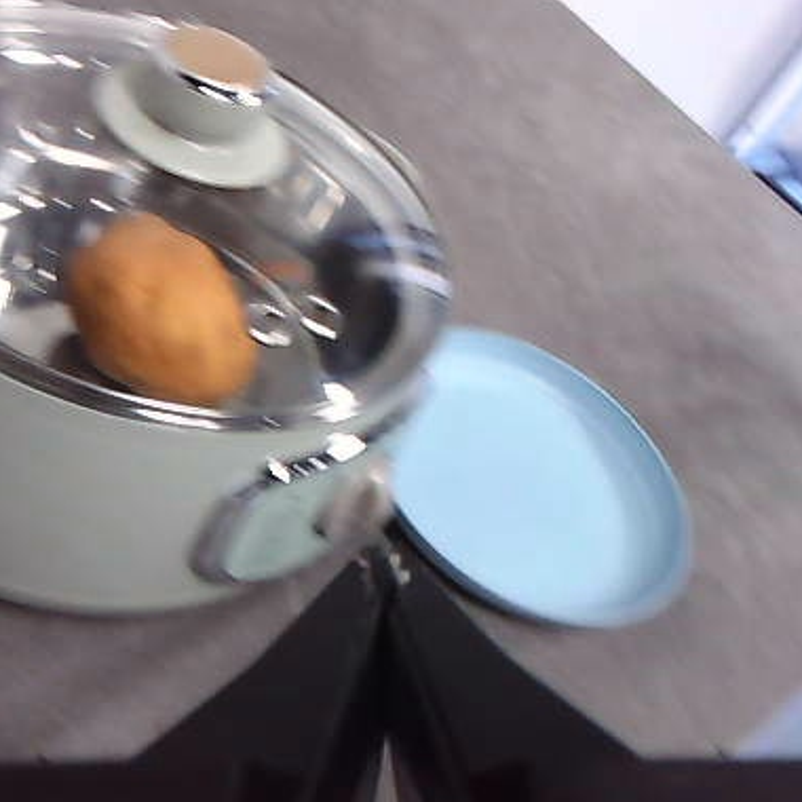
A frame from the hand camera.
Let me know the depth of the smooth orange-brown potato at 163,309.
0.370 meters
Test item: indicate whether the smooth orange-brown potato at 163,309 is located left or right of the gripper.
Left
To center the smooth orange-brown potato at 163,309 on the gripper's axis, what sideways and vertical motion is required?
Left: 0.085 meters; down: 0.031 meters
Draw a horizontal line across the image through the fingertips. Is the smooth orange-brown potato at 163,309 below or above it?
Above
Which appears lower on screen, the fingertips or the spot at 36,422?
The fingertips
